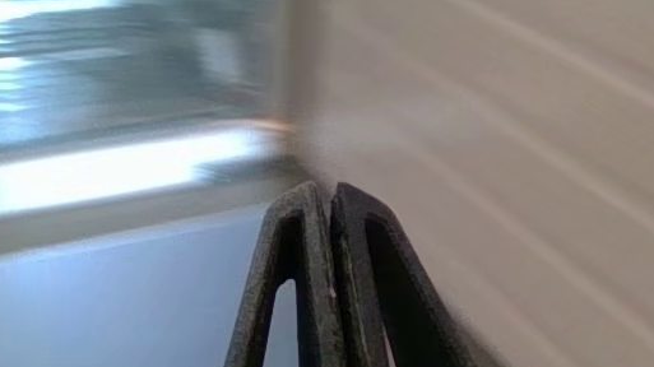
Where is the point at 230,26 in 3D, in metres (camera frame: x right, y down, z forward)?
(-0.087, -0.138, 0.730)

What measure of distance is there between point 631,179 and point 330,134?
0.323 metres

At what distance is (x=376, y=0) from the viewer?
593 mm

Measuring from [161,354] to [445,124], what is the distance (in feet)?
1.246

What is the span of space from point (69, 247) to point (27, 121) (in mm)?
115

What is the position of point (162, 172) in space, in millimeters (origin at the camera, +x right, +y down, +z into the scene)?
(-152, -10, 746)

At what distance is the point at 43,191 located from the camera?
0.703m

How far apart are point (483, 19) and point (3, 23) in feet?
1.249

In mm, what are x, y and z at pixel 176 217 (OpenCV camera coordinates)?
(-133, 30, 713)

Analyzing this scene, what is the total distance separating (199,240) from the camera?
0.717 meters

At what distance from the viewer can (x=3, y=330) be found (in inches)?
26.44

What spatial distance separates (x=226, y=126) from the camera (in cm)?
76.7

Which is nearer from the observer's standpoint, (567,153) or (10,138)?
(567,153)

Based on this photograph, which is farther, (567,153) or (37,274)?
(37,274)

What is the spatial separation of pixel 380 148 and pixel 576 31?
215 millimetres

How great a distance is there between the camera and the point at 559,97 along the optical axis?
439 millimetres

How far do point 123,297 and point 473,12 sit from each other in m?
0.396

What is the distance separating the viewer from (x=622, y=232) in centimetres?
41.1

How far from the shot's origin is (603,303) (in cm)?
42.9

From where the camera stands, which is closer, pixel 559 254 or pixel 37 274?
pixel 559 254

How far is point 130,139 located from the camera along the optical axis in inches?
28.74
